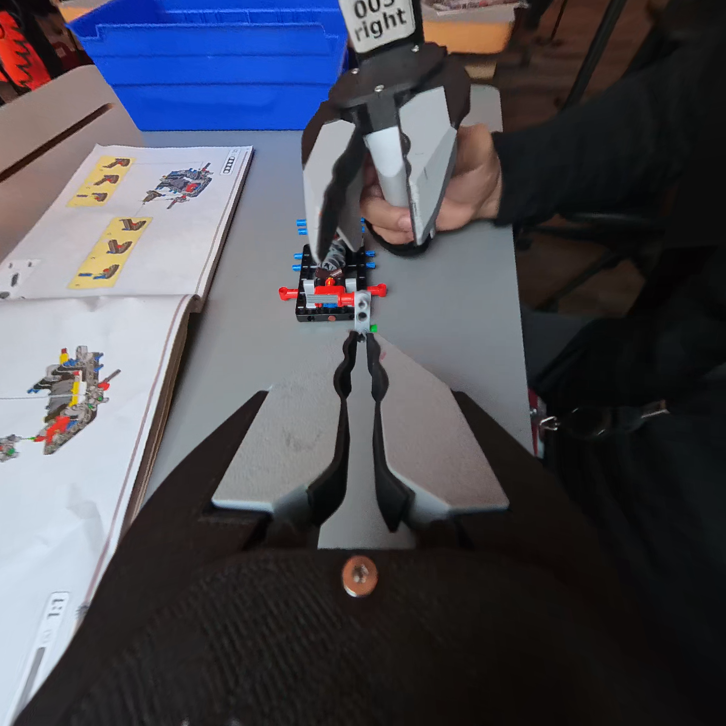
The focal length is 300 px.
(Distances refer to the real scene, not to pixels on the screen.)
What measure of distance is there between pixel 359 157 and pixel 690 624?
13.21 inches

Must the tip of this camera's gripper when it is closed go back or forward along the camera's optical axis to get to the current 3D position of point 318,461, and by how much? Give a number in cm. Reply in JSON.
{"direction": "back", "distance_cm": 7.9}

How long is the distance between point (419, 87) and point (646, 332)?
0.798ft

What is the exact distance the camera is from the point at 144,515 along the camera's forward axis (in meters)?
0.06

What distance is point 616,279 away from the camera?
1204mm

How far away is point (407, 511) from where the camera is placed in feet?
0.23

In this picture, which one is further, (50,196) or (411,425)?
(50,196)

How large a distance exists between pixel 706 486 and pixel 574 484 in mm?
83

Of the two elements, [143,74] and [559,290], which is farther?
[559,290]

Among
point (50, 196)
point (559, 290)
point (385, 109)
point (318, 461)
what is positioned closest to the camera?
point (318, 461)

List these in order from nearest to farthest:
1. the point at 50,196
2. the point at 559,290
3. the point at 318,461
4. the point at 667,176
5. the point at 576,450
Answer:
1. the point at 318,461
2. the point at 576,450
3. the point at 667,176
4. the point at 50,196
5. the point at 559,290

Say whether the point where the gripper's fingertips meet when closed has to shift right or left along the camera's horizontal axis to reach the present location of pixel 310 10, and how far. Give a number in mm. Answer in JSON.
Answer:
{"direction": "left", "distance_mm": 77}

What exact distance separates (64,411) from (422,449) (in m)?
0.24

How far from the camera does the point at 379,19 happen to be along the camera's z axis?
18.3 centimetres

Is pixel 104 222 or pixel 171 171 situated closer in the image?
pixel 104 222

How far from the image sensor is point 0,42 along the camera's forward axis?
1.33 metres

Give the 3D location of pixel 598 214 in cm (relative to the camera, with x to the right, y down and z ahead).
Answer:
(25.4, -16.0, 32.9)

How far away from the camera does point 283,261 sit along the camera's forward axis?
280 mm

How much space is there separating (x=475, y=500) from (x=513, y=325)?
0.20 m

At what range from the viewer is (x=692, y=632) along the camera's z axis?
178 millimetres

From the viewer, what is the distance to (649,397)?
210 mm

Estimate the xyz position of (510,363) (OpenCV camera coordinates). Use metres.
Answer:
(0.106, 0.000, 0.219)

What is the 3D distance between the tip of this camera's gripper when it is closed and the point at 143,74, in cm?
47.1

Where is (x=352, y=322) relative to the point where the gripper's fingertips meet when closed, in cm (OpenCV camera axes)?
(-0.8, -1.7, 9.0)

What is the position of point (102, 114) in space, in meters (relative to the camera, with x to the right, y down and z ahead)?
(-0.387, -0.369, 0.452)

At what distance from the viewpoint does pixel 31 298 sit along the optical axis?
0.24 meters

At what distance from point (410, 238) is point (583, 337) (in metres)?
0.23
